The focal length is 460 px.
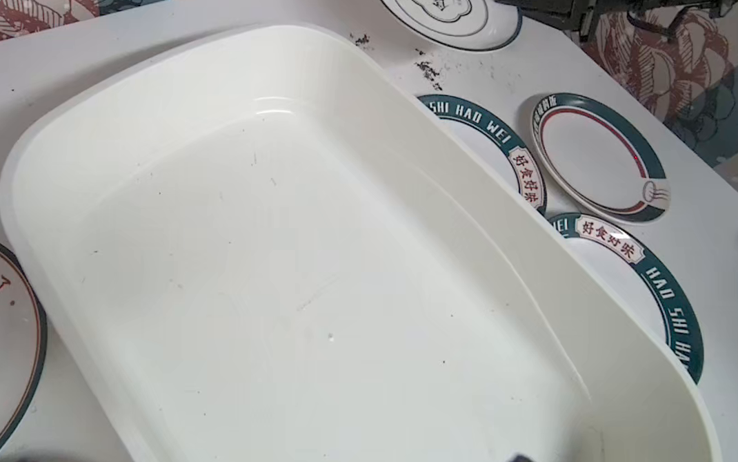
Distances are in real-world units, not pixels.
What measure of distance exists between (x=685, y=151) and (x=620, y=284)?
283mm

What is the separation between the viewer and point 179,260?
353 millimetres

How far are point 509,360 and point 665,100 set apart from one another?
53.9 centimetres

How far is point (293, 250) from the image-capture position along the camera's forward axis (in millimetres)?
403

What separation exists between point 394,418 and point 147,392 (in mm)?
187

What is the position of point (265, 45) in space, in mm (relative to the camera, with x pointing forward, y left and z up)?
(402, 95, 155)

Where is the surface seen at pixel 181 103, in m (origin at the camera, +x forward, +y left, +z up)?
(0.374, 0.162, 0.103)

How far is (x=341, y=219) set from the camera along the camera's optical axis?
0.439m

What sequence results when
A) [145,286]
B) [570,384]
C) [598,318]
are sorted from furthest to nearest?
[570,384] → [598,318] → [145,286]

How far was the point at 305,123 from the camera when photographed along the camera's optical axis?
469 mm

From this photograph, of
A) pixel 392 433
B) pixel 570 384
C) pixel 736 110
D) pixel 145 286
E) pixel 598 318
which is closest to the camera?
pixel 145 286

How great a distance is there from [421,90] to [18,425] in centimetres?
50.6

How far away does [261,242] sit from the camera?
393mm

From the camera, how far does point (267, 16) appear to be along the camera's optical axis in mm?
539

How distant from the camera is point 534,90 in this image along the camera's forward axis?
26.23 inches

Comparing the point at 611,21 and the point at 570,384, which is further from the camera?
the point at 611,21

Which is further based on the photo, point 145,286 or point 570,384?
point 570,384

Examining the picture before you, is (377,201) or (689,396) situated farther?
(377,201)

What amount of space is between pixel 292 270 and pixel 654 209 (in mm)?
450

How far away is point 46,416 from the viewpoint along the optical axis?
275mm

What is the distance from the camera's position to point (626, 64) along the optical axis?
797mm

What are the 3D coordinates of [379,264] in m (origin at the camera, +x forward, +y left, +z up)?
(0.434, -0.004, -0.027)

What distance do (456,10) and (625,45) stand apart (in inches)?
14.43
